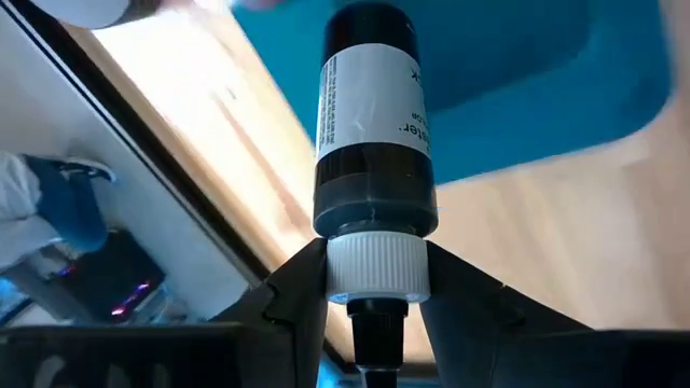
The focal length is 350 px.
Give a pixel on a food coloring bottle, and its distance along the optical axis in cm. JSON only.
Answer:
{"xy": [371, 128], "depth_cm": 9.1}

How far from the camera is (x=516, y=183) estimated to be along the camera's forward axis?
202mm

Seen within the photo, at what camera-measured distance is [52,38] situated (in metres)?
0.267

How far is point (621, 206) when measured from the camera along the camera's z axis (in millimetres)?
186

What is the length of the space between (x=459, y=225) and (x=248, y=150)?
6.56 inches

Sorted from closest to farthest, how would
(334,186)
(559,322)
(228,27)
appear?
(559,322)
(334,186)
(228,27)

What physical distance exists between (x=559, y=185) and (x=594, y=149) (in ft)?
0.087

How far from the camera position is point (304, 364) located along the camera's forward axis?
2.59 inches

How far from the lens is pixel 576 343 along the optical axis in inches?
1.78

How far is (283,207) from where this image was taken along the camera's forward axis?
0.968 feet

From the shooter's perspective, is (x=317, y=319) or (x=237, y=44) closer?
(x=317, y=319)

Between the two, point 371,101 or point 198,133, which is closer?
point 371,101

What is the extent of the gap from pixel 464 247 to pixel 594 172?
0.092 meters

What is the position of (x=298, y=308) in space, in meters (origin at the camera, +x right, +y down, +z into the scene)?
(-0.009, 0.021, 0.064)

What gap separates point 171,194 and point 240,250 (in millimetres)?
82

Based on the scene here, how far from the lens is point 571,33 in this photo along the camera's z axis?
0.149 meters

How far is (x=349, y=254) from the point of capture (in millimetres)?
82

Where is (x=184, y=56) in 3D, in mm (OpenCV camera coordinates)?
(-114, -99, 242)
